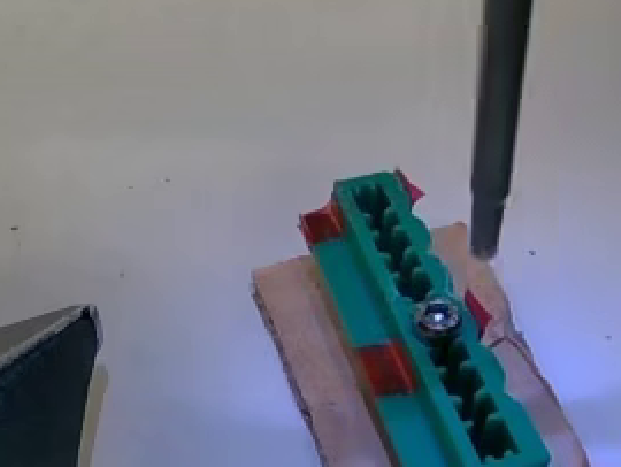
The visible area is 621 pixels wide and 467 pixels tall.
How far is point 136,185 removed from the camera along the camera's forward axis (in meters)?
0.126

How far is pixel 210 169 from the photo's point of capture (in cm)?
12.8

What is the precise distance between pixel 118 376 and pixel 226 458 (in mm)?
17

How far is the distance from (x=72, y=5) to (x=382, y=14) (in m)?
0.053

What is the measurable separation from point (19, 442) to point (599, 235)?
0.250 feet

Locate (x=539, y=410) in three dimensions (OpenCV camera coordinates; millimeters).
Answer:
(25, 19, 97)

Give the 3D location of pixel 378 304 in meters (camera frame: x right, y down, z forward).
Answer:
(0.007, 0.008, 0.101)

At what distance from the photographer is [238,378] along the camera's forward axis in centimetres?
10.5

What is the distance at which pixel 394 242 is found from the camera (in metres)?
0.102

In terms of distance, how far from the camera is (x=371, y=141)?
13.0 cm

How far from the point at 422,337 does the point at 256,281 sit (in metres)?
0.025

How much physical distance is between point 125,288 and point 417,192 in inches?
1.56

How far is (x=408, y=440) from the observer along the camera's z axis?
0.092m

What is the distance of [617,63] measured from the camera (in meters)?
0.143

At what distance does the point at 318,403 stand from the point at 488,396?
1.9cm

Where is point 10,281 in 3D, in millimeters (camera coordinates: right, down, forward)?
(-38, 6, 114)

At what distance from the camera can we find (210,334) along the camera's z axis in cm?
10.9

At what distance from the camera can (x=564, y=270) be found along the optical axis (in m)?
0.114
